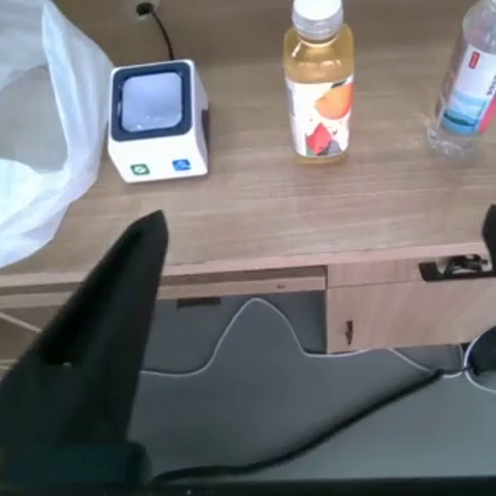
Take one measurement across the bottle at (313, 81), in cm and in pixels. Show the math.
Actual size ≈ 5.8 cm
Edges: (287, 81), (353, 81)
Size in the image = 353 - 287 = 66 px
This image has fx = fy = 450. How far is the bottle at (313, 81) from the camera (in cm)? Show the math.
Depth = focal length · actual size / size in the image = 450 · 5.8 / 66 = 39.5 cm
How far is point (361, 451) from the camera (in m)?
1.017
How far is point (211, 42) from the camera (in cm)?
55.0
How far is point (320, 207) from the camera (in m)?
0.458
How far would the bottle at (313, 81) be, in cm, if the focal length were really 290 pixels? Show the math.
Depth = focal length · actual size / size in the image = 290 · 5.8 / 66 = 25.5 cm
